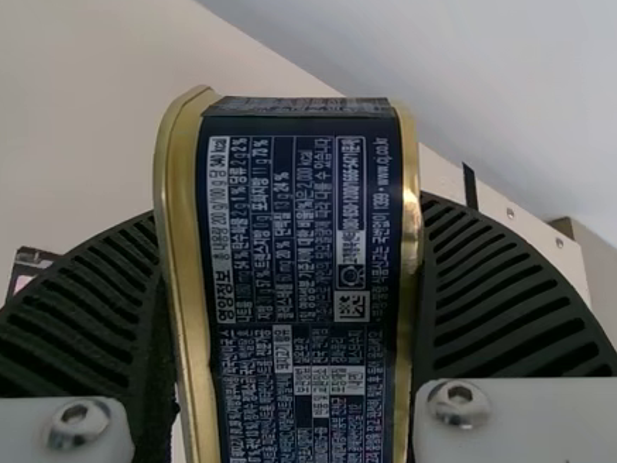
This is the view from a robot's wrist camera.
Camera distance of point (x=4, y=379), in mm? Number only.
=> 82
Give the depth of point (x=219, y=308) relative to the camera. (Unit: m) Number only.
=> 0.105
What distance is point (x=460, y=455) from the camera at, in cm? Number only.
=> 6.2
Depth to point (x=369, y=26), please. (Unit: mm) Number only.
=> 451
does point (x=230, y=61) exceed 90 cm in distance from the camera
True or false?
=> False
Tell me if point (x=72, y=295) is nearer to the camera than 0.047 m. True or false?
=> False
